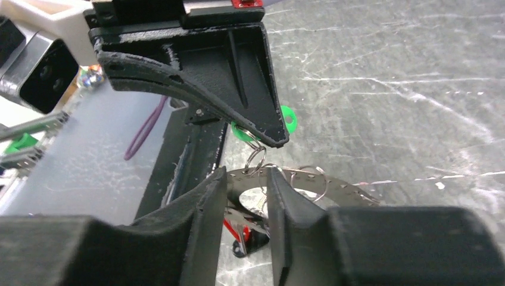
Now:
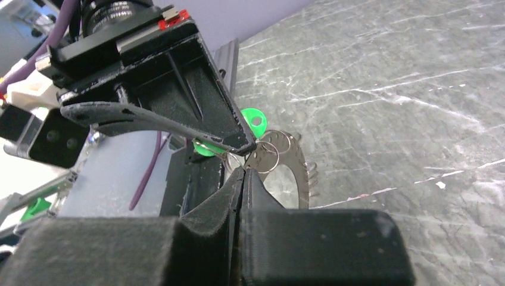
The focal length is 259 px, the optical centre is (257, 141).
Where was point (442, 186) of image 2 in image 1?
[441, 187]
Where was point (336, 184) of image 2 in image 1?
[338, 168]
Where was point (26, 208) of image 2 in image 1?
[10, 141]
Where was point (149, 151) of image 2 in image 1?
[148, 104]
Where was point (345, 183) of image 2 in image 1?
[347, 169]
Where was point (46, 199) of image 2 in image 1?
[32, 135]
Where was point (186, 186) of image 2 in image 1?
[183, 146]
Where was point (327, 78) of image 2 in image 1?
[344, 62]
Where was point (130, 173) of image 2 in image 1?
[125, 124]
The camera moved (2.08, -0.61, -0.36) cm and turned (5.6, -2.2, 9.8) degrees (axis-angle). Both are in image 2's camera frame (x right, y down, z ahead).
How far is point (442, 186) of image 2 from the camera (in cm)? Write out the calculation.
Same point in image 1: (441, 187)
Lens distortion: small
Corrected for the turn = (441, 187) rotated by (-5.6, 2.2, -9.8) degrees = (467, 181)
Parallax in x = 467 − 442 = 25 px
Pixels from centre = 467 − 257 = 210 px
Depth = (focal length × move right − pixels from centre × move ahead) / parallax = (259 × 2.08 − 210 × (-0.36)) / 25 = (538.72 − (-75.6)) / 25 = 614.32 / 25 = 24.6 cm
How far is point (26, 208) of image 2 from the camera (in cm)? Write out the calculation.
Same point in image 1: (10, 141)
Lens distortion: small
Corrected for the turn = (10, 141) rotated by (-5.6, 2.2, -9.8) degrees = (31, 206)
Parallax in x = 31 − 26 = 5 px, too small to triangulate
Estimated depth ≈ 77.0 cm
